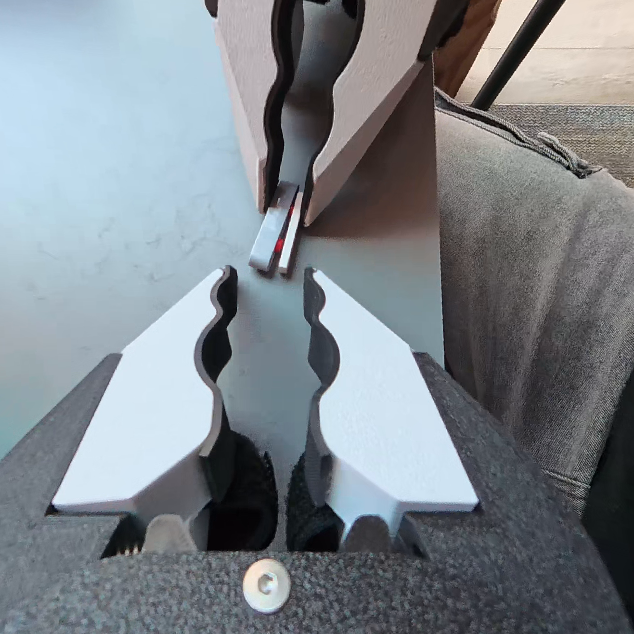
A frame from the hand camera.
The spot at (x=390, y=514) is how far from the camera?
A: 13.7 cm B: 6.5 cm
B
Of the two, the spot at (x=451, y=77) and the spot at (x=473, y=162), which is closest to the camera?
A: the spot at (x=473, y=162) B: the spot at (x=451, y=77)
A
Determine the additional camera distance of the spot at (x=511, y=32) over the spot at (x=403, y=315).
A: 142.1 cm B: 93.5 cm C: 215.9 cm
B
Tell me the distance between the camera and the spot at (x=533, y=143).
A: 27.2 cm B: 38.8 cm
B
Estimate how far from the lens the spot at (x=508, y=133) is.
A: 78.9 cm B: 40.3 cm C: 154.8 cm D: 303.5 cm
B
